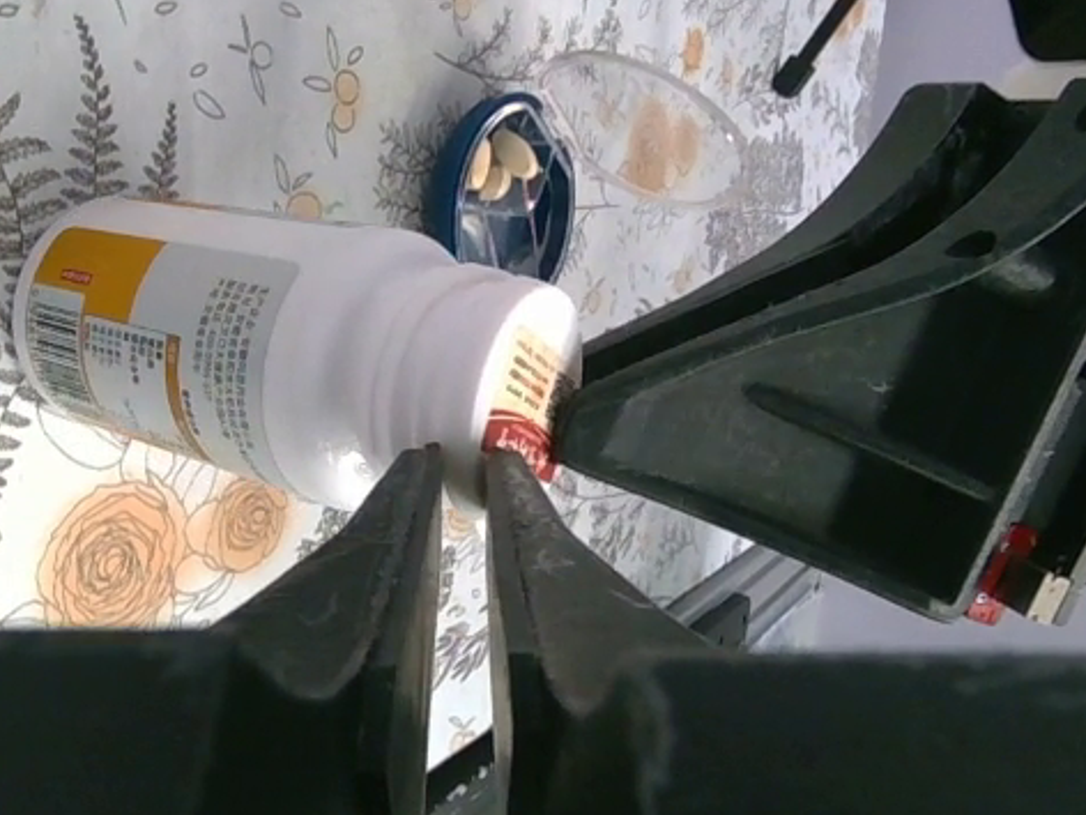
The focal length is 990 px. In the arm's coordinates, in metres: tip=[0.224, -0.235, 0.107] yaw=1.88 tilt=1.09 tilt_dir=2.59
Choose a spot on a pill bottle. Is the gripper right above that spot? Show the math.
Pill bottle: at (293, 348)
Where the gripper would land: (357, 439)
Error right in the image ≈ -0.005 m
Error up in the image ≈ 0.015 m
Image right, in the arm's axes = (cos(yaw), sin(yaw)) = (cos(1.88), sin(1.88)) = (-0.304, 0.953)
Image up, in the arm's axes = (-sin(yaw), cos(yaw)) = (-0.953, -0.304)
Move = error right × image right + error up × image up = -0.005 × (-0.304, 0.953) + 0.015 × (-0.953, -0.304) = (-0.013, -0.009) m
New position = tip + move = (0.224, -0.235) + (-0.013, -0.009) = (0.211, -0.244) m
Distance to move = √((-0.013)² + (-0.009)²) = 0.016 m
Lined up (within 0.02 m)? 0.016 < 0.02, so yes
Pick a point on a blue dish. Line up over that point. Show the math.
Blue dish: at (505, 233)
Where the gripper would land: (357, 439)
Error right in the image ≈ 0.160 m
Error up in the image ≈ 0.008 m
Image right, in the arm's axes = (cos(yaw), sin(yaw)) = (cos(1.88), sin(1.88)) = (-0.304, 0.953)
Image up, in the arm's axes = (-sin(yaw), cos(yaw)) = (-0.953, -0.304)
Move = error right × image right + error up × image up = 0.160 × (-0.304, 0.953) + 0.008 × (-0.953, -0.304) = (-0.056, 0.150) m
New position = tip + move = (0.224, -0.235) + (-0.056, 0.150) = (0.168, -0.085) m
Distance to move = √((-0.056)² + 0.150²) = 0.160 m
Lined up to begin with (within 0.02 m)? 0.160 ≥ 0.02, so no
